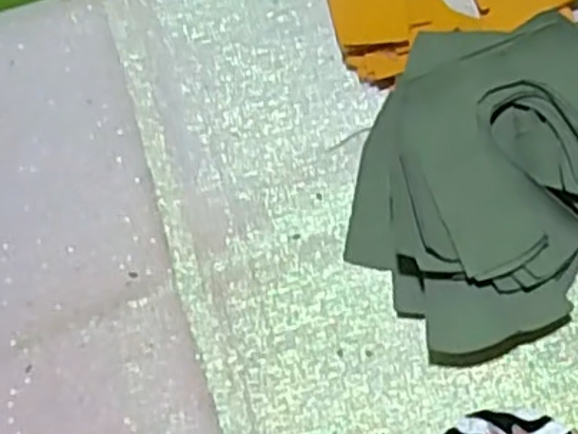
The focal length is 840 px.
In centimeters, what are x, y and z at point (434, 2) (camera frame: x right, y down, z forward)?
(10.7, -16.0, 60.9)

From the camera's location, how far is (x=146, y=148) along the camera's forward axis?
2.002 feet

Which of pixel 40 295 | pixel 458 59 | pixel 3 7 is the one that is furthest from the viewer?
pixel 3 7

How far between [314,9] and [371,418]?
12.02 inches

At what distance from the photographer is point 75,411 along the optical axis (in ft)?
1.76

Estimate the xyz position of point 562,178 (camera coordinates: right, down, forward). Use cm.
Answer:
(16.9, -2.3, 50.1)

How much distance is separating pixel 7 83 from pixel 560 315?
1.393ft

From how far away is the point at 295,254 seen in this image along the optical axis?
0.55 m

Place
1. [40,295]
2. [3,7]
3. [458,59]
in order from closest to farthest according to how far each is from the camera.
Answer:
[458,59] < [40,295] < [3,7]

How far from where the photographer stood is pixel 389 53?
0.59m

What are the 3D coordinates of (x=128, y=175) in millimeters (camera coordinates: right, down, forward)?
(-106, -29, 603)

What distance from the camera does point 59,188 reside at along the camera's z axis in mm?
608

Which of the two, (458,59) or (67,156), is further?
(67,156)

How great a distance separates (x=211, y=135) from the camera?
60.6 cm

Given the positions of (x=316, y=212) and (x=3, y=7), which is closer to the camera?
(x=316, y=212)

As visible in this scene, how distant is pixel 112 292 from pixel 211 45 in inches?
7.76

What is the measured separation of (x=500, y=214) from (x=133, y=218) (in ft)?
0.80

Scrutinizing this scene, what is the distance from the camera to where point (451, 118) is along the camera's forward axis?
0.51 meters

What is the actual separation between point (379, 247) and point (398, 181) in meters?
0.05

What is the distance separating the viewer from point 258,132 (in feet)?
1.97

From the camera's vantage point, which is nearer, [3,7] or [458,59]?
[458,59]

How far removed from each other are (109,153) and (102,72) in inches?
2.85

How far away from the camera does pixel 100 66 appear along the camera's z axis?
0.65 meters
